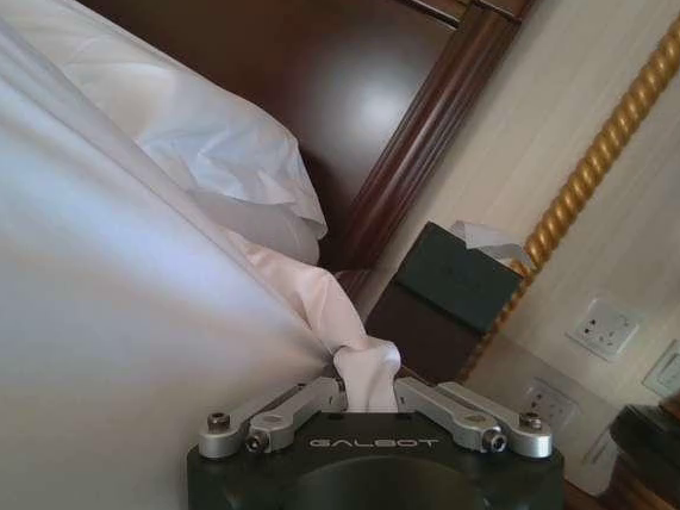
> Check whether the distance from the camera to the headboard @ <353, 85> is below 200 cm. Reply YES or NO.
YES.
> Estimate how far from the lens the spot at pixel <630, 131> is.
About 72.8 cm.
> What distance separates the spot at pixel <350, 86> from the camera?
The camera is 81.2 cm from the spot at pixel <350, 86>.
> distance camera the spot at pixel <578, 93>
Estimated at 76.9 cm.
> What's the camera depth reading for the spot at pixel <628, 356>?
It's roughly 73.9 cm from the lens.
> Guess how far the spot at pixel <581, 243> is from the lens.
Looks like 75.9 cm.
